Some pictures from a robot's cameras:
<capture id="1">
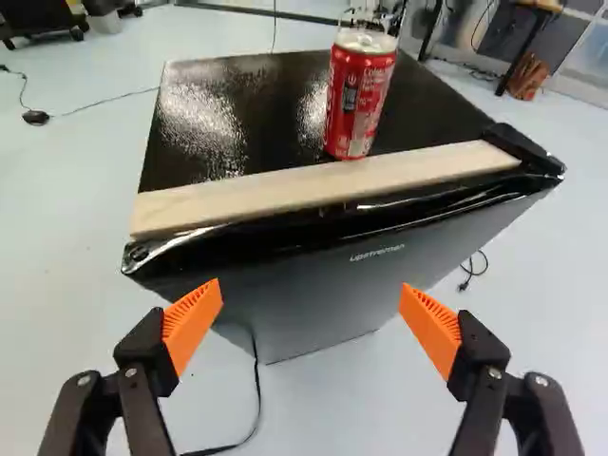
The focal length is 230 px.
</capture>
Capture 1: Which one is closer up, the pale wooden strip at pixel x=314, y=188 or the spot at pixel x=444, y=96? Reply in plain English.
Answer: The pale wooden strip at pixel x=314, y=188 is closer to the camera.
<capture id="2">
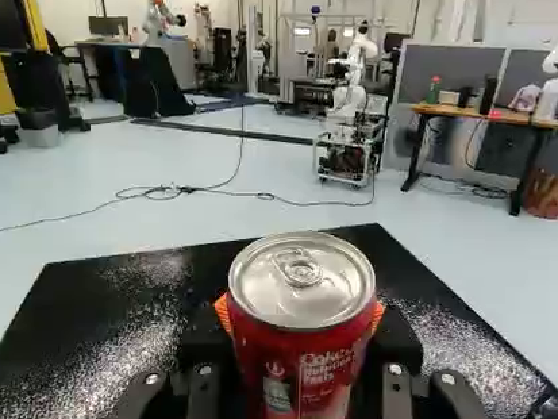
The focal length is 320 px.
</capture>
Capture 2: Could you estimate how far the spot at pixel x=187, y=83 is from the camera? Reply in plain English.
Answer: It's 757 cm away.
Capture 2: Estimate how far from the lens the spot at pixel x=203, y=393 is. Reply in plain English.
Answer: 11 cm, roughly.
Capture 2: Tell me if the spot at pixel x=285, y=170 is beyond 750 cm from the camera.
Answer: No
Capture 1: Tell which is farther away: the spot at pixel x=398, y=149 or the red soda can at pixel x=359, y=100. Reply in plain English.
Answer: The spot at pixel x=398, y=149 is the more distant one.
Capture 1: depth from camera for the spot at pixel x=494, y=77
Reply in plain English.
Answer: It's roughly 255 cm from the lens.
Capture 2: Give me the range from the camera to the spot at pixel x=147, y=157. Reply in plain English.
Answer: That's 352 cm.
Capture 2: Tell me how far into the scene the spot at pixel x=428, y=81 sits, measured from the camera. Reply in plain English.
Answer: That's 306 cm.
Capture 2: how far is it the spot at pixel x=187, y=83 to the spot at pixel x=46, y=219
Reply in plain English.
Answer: They're about 608 cm apart.
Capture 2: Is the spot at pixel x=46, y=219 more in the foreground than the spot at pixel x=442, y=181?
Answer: Yes
